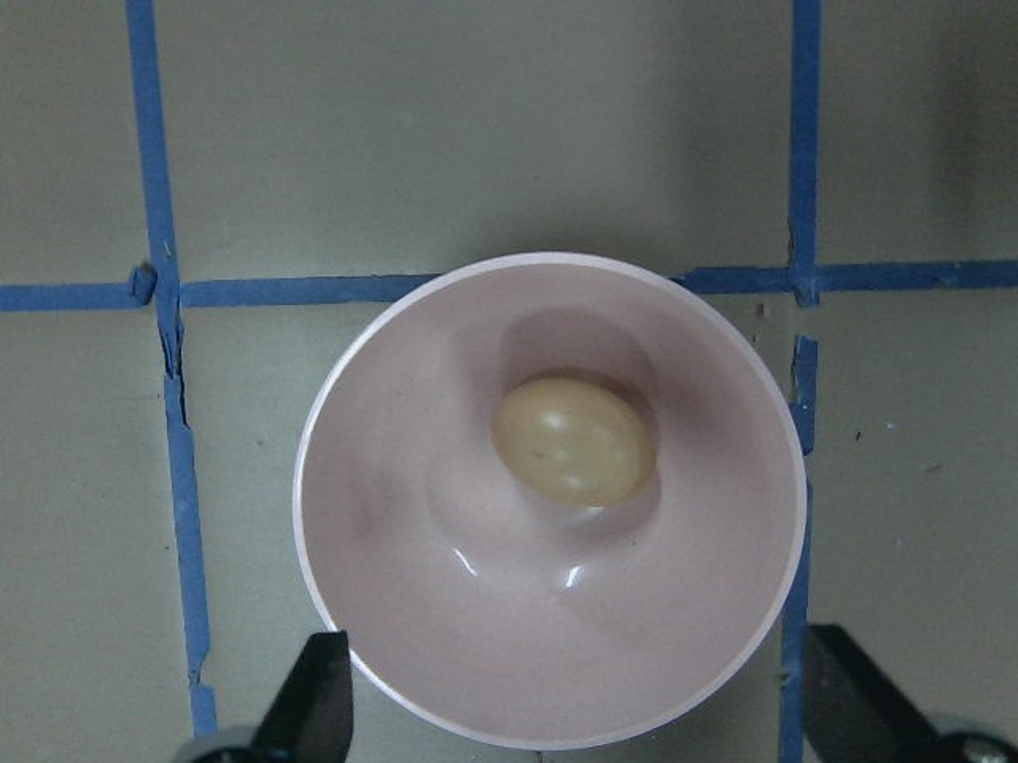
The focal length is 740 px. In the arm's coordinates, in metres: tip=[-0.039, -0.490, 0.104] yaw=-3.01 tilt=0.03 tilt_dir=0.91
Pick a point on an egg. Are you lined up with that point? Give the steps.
Egg: at (573, 439)
Where the gripper would land: (555, 507)
Error right in the image ≈ 0.005 m
Error up in the image ≈ 0.029 m
Image right, in the arm's axes = (cos(yaw), sin(yaw)) = (cos(-3.01), sin(-3.01)) = (-0.991, -0.131)
Image up, in the arm's axes = (-sin(yaw), cos(yaw)) = (0.131, -0.991)
Move = error right · image right + error up · image up = 0.005 · (-0.991, -0.131) + 0.029 · (0.131, -0.991) = (-0.001, -0.029) m
Target = tip + move = (-0.039, -0.490) + (-0.001, -0.029) = (-0.040, -0.519) m
Length of the move = √((-0.001)² + (-0.029)²) = 0.029 m
Lined up (within 0.02 m)? 0.029 ≥ 0.02, so no
